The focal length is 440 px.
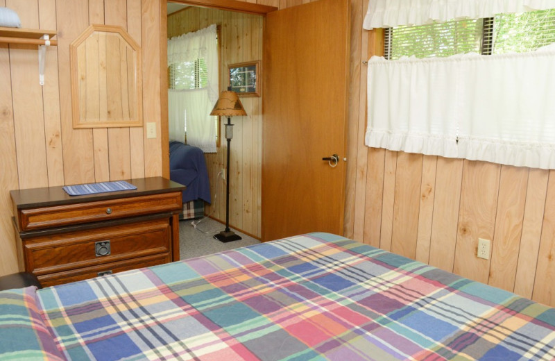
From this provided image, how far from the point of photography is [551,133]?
2.29 meters

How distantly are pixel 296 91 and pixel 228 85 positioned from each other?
1.34m

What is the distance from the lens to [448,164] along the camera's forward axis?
2805mm

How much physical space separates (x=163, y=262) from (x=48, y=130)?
1111 mm

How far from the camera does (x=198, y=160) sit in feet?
16.0

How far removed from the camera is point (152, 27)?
3.11 metres

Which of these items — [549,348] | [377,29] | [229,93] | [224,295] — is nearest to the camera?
[549,348]

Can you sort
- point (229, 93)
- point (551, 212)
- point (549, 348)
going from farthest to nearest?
1. point (229, 93)
2. point (551, 212)
3. point (549, 348)

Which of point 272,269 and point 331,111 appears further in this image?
point 331,111

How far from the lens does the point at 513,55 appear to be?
7.89 feet

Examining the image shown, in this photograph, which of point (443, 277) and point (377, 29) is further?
point (377, 29)

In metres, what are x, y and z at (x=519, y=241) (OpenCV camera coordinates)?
(1.38, 0.35, 2.51)

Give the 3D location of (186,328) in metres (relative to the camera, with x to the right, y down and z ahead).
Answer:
(-0.27, 0.44, 1.30)

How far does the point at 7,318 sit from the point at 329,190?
2.46 metres

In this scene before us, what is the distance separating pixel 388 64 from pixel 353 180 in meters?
0.92

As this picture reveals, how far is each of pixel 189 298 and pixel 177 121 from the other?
14.7ft

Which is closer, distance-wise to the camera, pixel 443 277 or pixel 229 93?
pixel 443 277

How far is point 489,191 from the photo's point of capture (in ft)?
8.57

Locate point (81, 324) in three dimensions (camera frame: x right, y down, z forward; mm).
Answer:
(-584, 429, 1307)

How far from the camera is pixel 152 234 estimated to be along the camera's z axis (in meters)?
2.77

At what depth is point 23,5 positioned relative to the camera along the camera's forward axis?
2613mm

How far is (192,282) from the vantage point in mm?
1635

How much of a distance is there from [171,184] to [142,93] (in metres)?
0.71
